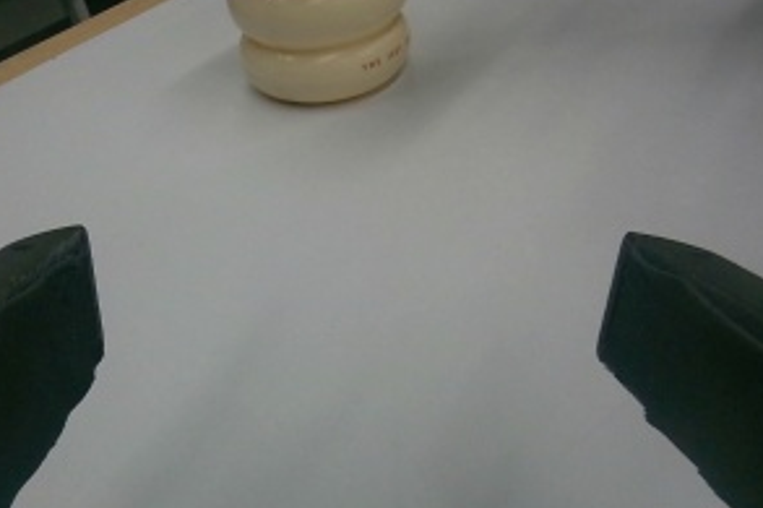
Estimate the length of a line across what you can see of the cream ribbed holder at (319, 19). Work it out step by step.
True size ≈ 9.3 cm
Edges: (243, 35), (407, 35)
Size in the image = 407 - 243 = 164 px
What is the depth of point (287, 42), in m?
0.30
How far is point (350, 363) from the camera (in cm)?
20.1
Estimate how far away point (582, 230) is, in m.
0.23
